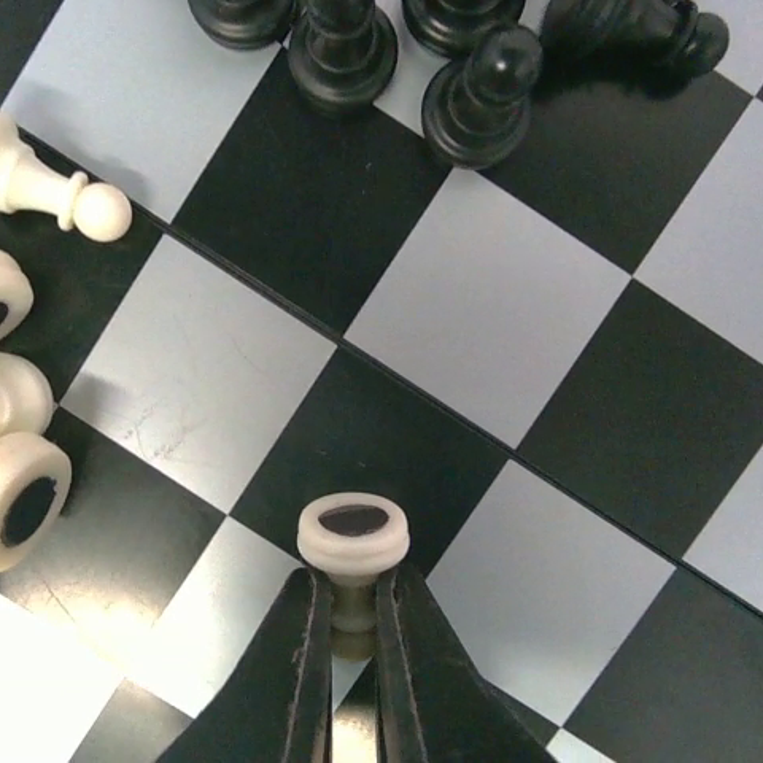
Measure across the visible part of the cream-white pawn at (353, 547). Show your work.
Actual span ≈ 2.0 cm
Edge pixels: (353, 493), (353, 633)
Span in pixels = 633 − 493 = 140 px
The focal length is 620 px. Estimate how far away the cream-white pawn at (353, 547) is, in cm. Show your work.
Depth = focal length × actual span ÷ span in pixels = 620 × 2.0 ÷ 140 = 8.9 cm
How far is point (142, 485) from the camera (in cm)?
9.7
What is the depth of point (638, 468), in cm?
9.5
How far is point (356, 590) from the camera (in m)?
0.086
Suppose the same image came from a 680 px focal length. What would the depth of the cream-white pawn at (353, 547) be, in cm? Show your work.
Depth = focal length × actual span ÷ span in pixels = 680 × 2.0 ÷ 140 = 9.7 cm
